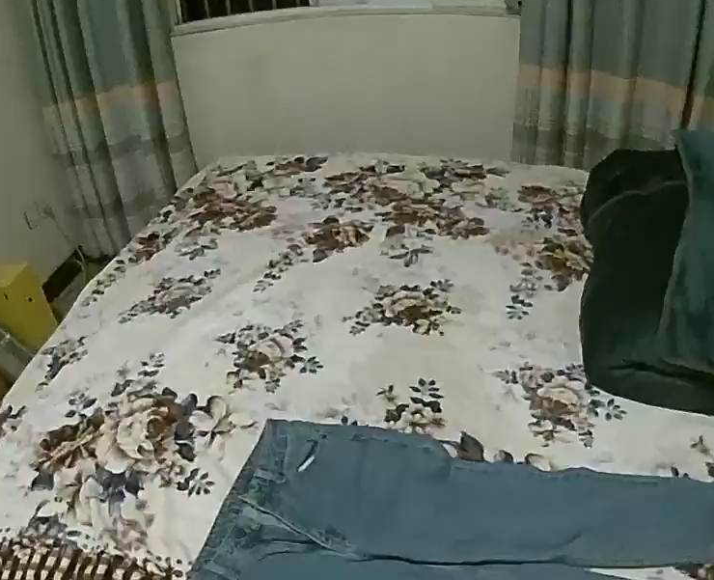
closest between the floral bedspread at (302, 295) and the point at (208, 123): the floral bedspread at (302, 295)
Euclidean distance the floral bedspread at (302, 295) to the blue jeans at (474, 556): 0.74 m
viewer distance to the blue jeans at (474, 556): 0.76 m
